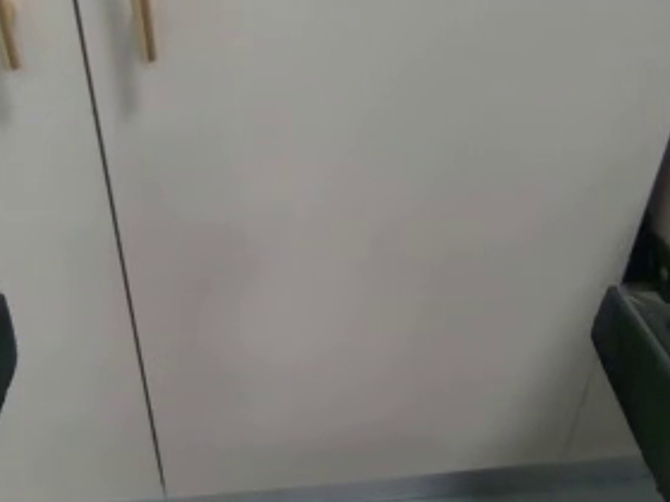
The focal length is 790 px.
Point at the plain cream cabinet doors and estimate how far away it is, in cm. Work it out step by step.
Location: (398, 199)
Edge pixels: (118, 204), (642, 204)
Apparent size = 642 - 118 = 524 px
Actual size ≈ 39.0 cm
Distance from the camera = focal length × actual size / apparent size = 790 × 39.0 / 524 = 58.8 cm
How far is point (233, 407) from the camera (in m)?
0.690
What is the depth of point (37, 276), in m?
0.576
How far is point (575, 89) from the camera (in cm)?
52.2
